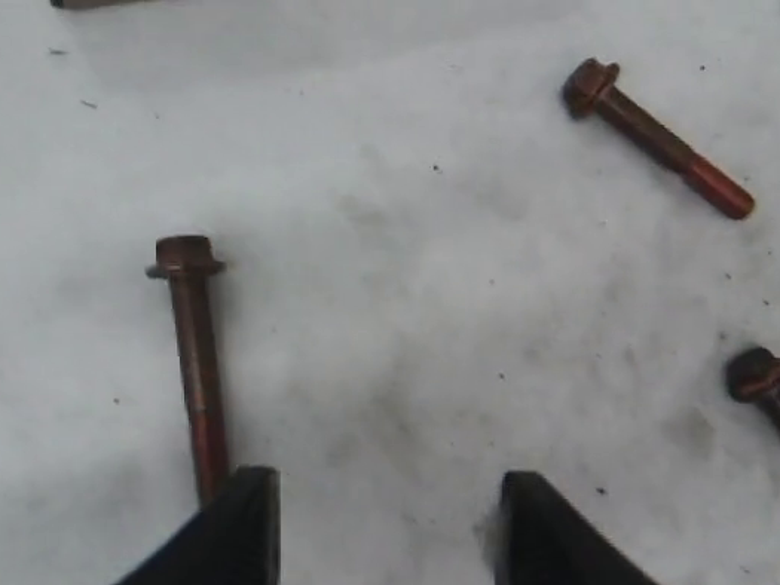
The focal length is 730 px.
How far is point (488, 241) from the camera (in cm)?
22.1
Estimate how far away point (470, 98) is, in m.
0.225
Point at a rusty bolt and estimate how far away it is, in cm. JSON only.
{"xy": [192, 358], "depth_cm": 18.9}
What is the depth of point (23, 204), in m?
0.194
